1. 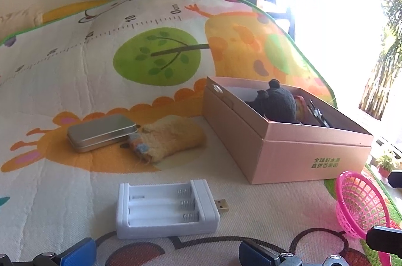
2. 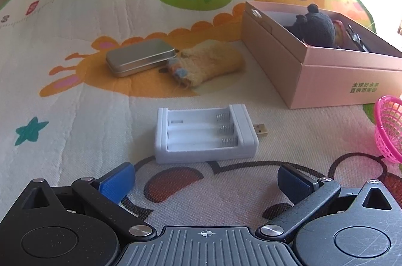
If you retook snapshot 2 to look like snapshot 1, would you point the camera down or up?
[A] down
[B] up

[B]

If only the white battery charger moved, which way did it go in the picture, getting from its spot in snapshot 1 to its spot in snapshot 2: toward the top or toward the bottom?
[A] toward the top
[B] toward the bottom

[A]

